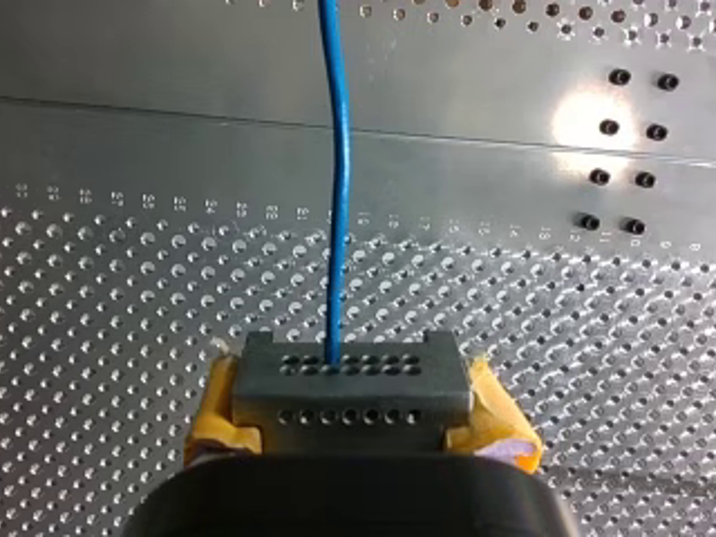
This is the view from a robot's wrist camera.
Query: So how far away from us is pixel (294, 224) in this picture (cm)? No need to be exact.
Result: It's roughly 44 cm from the lens.
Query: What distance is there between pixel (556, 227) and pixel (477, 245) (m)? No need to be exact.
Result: They're about 0.05 m apart.
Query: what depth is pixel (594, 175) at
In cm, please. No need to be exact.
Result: Pixel (594, 175) sits about 44 cm away.
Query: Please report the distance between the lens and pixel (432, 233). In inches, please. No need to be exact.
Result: Roughly 18 in from the viewpoint.
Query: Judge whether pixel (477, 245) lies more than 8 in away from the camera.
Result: Yes.
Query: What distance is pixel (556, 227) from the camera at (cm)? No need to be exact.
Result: The depth is 45 cm.
